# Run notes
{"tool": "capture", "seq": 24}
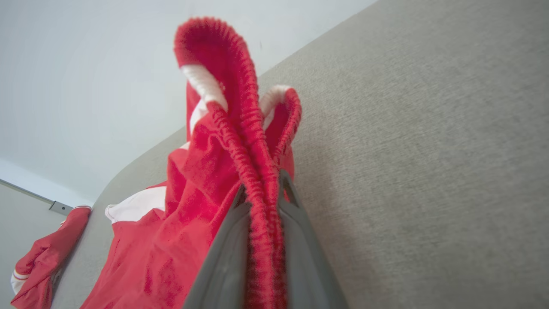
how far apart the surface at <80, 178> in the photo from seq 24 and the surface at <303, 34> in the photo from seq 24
1.082m
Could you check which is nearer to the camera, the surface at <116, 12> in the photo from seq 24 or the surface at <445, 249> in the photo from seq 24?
the surface at <445, 249> in the photo from seq 24
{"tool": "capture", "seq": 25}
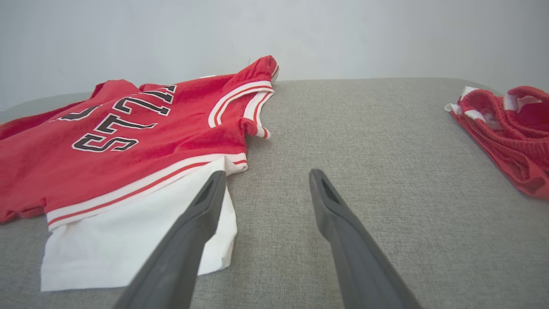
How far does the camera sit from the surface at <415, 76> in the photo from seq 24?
0.155m
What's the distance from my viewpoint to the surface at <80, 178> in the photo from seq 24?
0.903m
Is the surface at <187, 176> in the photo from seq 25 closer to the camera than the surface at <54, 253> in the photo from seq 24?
yep
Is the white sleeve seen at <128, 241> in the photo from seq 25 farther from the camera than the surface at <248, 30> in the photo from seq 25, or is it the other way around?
the surface at <248, 30> in the photo from seq 25
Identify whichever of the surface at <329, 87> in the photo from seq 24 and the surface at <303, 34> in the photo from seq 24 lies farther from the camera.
the surface at <303, 34> in the photo from seq 24
